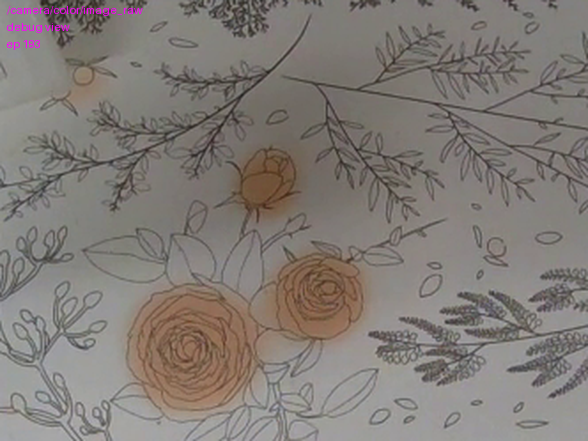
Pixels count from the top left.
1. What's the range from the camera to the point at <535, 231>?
Around 0.216 metres.
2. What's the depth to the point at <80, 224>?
Around 0.212 metres.
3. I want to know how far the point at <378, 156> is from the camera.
Around 0.219 metres.
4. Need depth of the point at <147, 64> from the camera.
Around 0.222 metres.
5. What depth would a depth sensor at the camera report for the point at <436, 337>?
Around 0.209 metres.
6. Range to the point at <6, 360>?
Around 0.203 metres.
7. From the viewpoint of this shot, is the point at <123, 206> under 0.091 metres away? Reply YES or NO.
NO.
